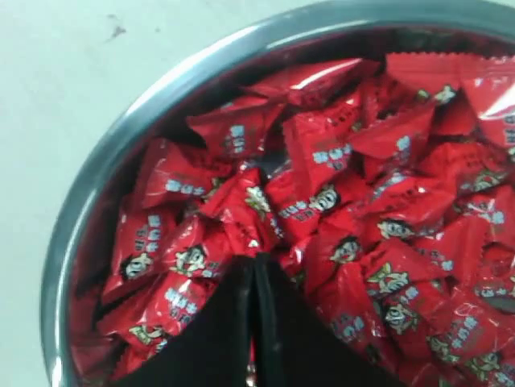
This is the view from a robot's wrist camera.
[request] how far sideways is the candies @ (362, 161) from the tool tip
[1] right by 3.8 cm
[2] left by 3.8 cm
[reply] [1] right by 3.8 cm
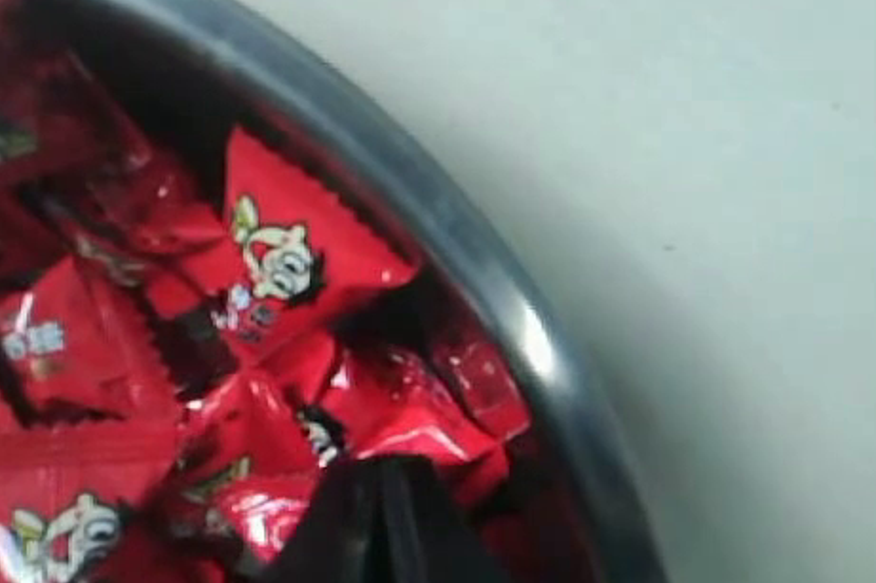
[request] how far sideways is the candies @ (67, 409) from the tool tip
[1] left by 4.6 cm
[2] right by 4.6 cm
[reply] [1] left by 4.6 cm
